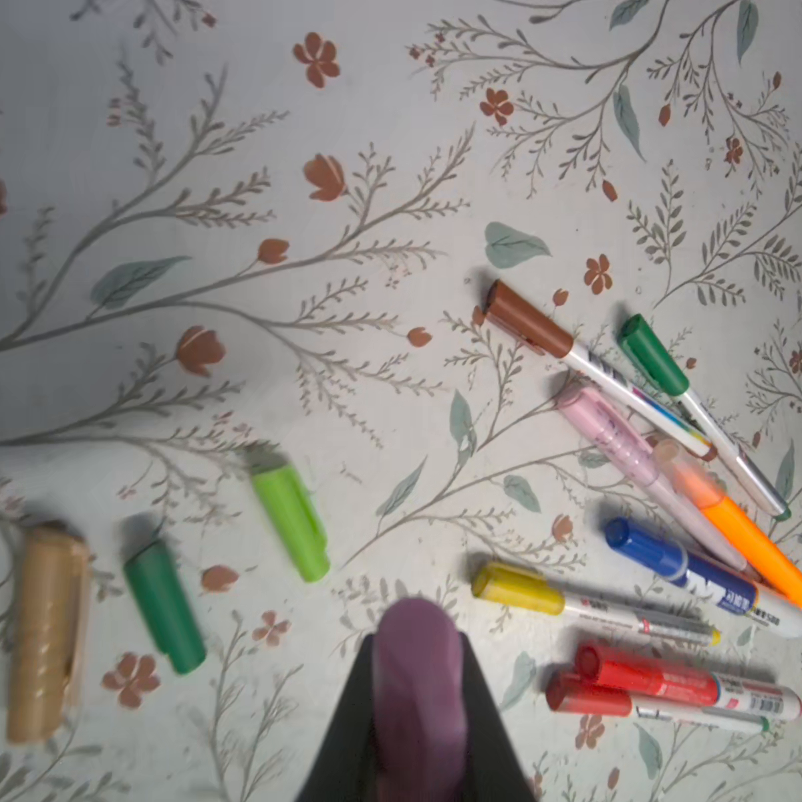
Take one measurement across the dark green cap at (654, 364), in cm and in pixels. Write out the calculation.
Real span ≈ 4.2 cm
Edge pixels: (625, 323), (677, 395)
Span in the image = sqrt((677 - 625)^2 + (395 - 323)^2) = 89 px
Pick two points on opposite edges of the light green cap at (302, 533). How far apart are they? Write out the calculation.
Real span ≈ 4.1 cm
Edge pixels: (270, 470), (324, 575)
Span in the image = sqrt((324 - 270)^2 + (575 - 470)^2) = 118 px
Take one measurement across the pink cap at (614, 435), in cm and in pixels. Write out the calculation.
Real span ≈ 5.8 cm
Edge pixels: (566, 390), (657, 475)
Span in the image = sqrt((657 - 566)^2 + (475 - 390)^2) = 125 px
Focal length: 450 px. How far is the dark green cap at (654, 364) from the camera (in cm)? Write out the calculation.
Distance from the camera = focal length * real span / span in the image = 450 * 4.2 / 89 = 21.2 cm
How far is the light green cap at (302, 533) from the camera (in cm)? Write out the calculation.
Distance from the camera = focal length * real span / span in the image = 450 * 4.1 / 118 = 15.6 cm
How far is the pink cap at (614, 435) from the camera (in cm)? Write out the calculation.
Distance from the camera = focal length * real span / span in the image = 450 * 5.8 / 125 = 20.9 cm
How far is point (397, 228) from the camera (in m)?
0.18
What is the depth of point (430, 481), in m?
0.18
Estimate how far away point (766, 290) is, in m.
0.24
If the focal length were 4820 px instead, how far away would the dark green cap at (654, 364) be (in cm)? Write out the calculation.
Distance from the camera = focal length * real span / span in the image = 4820 * 4.2 / 89 = 227.5 cm
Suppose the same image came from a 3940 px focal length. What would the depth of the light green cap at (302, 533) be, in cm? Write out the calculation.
Distance from the camera = focal length * real span / span in the image = 3940 * 4.1 / 118 = 136.9 cm
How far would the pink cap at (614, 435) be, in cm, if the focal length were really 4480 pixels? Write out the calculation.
Distance from the camera = focal length * real span / span in the image = 4480 * 5.8 / 125 = 207.9 cm
